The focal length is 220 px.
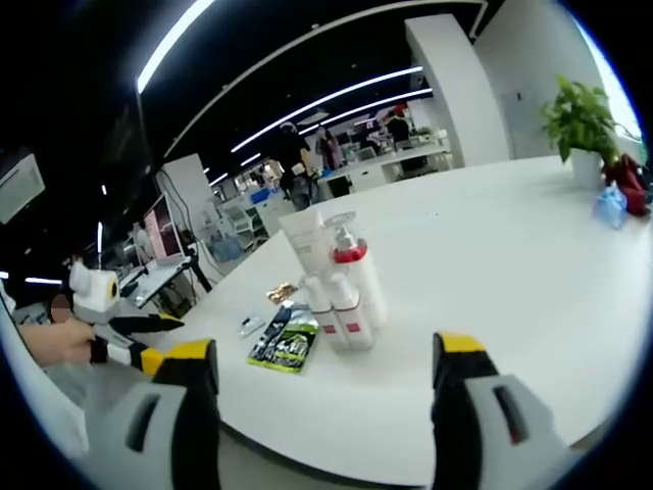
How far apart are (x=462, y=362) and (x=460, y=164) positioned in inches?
113.38

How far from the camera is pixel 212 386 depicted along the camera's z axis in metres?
0.07

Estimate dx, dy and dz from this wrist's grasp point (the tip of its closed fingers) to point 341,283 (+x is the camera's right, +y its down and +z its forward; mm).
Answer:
(6, -14, 96)

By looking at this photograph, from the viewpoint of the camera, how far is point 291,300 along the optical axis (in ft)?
1.43

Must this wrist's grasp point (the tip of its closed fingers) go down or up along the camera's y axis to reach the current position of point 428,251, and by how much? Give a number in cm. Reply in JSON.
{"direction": "up", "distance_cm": 3.9}

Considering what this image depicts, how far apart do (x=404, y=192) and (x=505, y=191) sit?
0.44 meters

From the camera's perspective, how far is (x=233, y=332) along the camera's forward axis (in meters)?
0.40

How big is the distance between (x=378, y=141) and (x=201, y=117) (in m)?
3.54

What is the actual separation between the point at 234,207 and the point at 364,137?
320.9 cm

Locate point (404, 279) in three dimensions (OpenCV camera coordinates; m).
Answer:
(0.142, 0.063, 0.358)

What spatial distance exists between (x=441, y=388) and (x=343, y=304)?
0.17m

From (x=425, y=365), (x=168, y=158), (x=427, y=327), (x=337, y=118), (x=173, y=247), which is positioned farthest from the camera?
(x=337, y=118)

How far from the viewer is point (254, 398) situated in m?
0.23

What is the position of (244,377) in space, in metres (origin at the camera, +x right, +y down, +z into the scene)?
(-0.125, 0.209, 0.271)

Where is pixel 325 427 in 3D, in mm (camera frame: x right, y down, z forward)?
(2, 198, 168)

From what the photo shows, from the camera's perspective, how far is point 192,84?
188.6 cm

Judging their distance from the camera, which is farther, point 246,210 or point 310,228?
point 246,210

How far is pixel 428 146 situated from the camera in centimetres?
267.3

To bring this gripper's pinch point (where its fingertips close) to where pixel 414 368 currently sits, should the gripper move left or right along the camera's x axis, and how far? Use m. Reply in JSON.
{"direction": "right", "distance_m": 0.092}

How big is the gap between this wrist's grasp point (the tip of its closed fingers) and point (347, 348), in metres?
0.15

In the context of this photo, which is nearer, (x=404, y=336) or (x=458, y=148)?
(x=404, y=336)

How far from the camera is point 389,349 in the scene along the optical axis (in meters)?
0.24

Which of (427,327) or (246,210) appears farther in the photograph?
(246,210)

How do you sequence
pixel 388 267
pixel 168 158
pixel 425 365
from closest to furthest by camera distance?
1. pixel 425 365
2. pixel 388 267
3. pixel 168 158

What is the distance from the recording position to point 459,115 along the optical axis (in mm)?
1781

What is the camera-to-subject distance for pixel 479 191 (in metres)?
0.57

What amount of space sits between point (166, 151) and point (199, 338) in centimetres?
472.5
